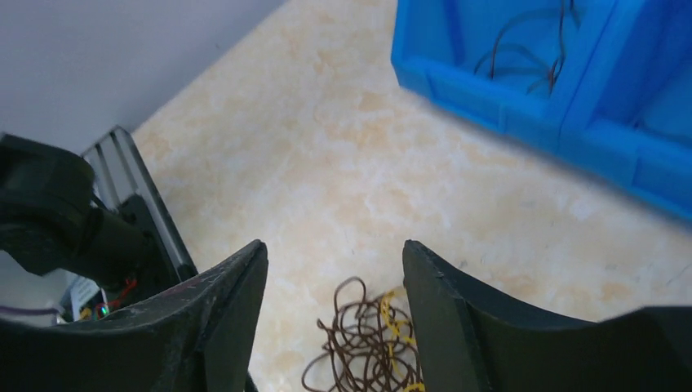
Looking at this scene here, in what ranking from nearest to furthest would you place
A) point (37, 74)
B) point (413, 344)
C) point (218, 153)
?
point (413, 344) < point (218, 153) < point (37, 74)

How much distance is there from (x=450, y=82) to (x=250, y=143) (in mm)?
243

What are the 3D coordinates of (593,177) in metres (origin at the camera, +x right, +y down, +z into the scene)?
(0.169, -0.014, 0.238)

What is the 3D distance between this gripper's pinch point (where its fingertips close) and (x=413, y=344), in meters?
0.117

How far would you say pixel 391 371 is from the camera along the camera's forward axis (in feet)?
0.732

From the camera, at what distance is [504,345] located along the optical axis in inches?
2.37

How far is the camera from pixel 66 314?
1.230ft

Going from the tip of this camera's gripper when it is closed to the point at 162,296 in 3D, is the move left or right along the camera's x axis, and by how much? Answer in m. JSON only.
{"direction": "left", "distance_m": 0.042}

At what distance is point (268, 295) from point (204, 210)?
143mm

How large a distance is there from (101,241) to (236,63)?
33.5 centimetres

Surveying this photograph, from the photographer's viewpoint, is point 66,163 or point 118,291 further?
point 118,291

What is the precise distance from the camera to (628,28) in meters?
0.168

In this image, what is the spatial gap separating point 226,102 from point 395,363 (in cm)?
40.4

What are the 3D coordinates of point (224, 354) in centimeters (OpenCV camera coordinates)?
(-3.3, 4.2, 9.6)

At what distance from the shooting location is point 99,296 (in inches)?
14.43

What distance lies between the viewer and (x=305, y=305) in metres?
0.273

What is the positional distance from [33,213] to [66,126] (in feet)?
1.191

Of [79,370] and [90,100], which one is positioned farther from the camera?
[90,100]

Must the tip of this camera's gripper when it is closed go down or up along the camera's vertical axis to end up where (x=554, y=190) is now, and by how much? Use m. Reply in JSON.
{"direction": "up", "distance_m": 0.026}

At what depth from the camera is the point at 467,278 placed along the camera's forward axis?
0.099 m

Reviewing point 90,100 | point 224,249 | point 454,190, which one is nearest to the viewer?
point 454,190

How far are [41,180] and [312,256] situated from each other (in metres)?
0.217

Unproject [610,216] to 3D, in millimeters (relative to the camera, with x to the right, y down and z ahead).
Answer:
(168, 12, 222)

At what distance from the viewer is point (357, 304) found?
25.7 centimetres

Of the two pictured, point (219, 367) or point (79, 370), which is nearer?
point (79, 370)

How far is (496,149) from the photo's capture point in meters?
0.280

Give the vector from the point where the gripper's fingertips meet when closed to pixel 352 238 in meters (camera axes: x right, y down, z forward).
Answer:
(0.009, 0.012, 0.140)
